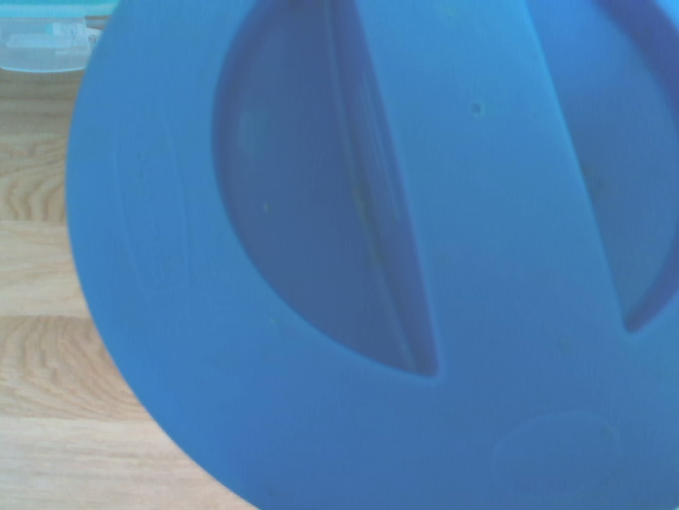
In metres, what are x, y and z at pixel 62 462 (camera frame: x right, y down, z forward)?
(-0.137, 0.105, 0.320)

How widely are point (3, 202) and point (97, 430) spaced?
13.2 centimetres

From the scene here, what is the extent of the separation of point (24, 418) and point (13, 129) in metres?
0.16

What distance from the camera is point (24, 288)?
0.34m

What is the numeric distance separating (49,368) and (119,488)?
0.07 m

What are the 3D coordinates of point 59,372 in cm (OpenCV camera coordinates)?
(-14.3, 6.3, 33.0)

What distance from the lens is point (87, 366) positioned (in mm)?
331

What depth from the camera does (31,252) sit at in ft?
1.13

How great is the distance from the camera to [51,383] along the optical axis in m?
0.33

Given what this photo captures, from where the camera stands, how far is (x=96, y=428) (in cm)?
32.5

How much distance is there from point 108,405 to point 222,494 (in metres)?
0.07

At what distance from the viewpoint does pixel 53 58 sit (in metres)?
0.32

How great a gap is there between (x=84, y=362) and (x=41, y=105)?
14.6 centimetres

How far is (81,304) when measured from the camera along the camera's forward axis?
0.34m

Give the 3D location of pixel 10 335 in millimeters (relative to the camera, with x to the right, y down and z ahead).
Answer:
(-170, 44, 333)

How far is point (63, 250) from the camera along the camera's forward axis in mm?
345

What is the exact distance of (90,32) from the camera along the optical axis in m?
0.32

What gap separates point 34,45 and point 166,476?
221 mm
